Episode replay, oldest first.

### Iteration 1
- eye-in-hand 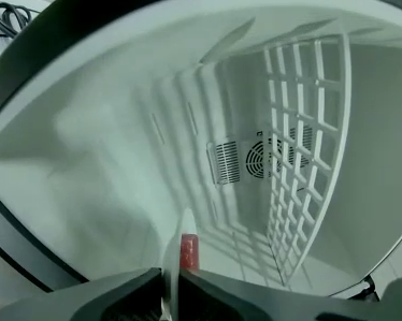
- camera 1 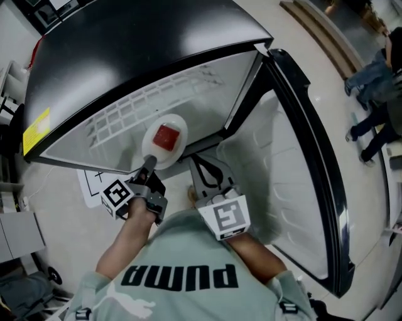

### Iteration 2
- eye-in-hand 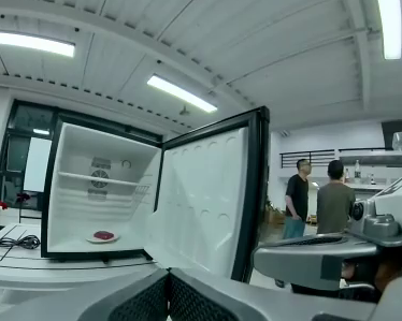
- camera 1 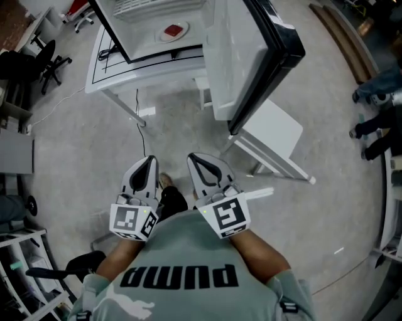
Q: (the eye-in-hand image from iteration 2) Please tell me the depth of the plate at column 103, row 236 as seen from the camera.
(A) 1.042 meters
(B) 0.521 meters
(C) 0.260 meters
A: B
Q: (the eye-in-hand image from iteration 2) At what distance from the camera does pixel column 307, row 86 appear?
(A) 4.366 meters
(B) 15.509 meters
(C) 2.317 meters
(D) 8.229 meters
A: C
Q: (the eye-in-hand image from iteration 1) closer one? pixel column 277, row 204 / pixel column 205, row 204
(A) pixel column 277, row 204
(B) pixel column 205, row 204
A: A
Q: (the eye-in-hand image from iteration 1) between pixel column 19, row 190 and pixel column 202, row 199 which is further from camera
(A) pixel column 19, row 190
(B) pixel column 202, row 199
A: B
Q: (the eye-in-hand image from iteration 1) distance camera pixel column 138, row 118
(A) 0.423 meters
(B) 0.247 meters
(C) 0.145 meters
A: B
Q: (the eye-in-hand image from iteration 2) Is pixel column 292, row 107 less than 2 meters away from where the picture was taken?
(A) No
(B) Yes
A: A
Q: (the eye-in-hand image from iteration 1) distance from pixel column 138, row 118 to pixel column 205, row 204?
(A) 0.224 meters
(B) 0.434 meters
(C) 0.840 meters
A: A
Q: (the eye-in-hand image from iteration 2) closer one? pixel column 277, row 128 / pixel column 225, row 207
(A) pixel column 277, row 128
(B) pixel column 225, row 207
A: B
